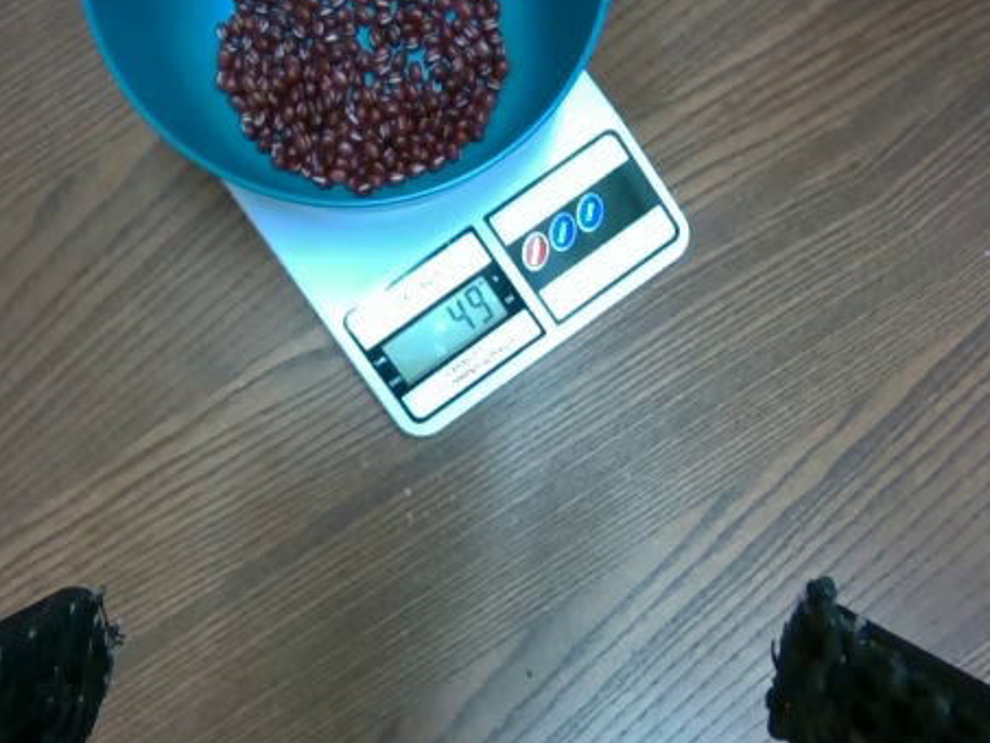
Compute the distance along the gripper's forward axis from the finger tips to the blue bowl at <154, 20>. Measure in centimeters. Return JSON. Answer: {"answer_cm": 21.0}
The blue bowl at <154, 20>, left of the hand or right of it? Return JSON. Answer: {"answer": "left"}
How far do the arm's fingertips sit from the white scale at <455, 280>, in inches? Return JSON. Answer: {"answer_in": 8.6}
